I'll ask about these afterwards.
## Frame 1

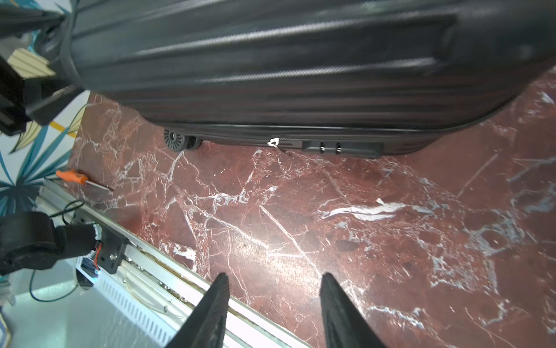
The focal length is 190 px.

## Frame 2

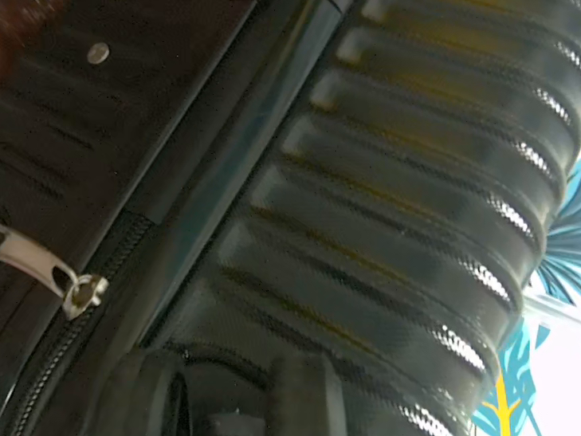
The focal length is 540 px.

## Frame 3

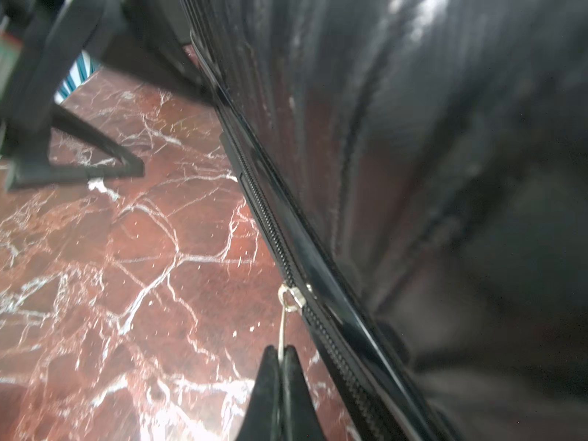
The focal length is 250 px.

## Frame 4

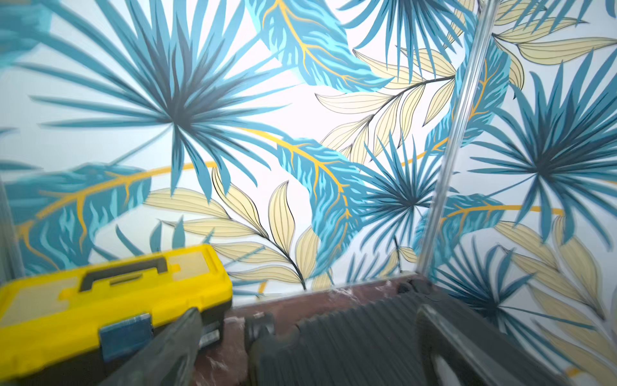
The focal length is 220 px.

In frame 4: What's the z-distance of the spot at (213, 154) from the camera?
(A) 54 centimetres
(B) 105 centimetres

(A) 54 centimetres

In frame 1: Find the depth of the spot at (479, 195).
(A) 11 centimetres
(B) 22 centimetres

(B) 22 centimetres

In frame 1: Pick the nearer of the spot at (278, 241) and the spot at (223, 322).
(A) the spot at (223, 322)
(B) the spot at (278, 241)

(A) the spot at (223, 322)

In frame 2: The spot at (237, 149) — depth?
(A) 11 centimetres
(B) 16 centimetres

(B) 16 centimetres

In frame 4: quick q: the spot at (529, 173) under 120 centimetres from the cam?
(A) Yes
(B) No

(A) Yes

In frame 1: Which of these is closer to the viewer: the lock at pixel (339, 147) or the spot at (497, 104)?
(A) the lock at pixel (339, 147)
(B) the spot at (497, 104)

(B) the spot at (497, 104)

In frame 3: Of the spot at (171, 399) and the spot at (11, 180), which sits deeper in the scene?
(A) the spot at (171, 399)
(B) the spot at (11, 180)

(A) the spot at (171, 399)

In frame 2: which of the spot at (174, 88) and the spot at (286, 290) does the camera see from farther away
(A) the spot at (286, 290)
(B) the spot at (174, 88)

(B) the spot at (174, 88)

